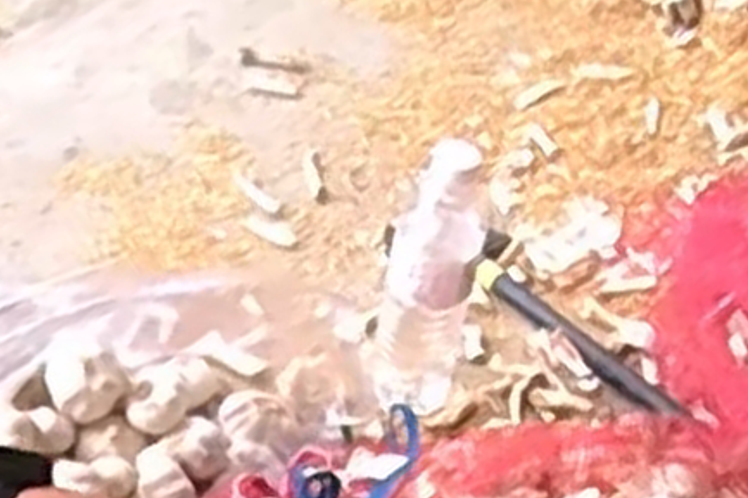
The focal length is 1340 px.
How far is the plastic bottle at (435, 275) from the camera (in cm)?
95.4
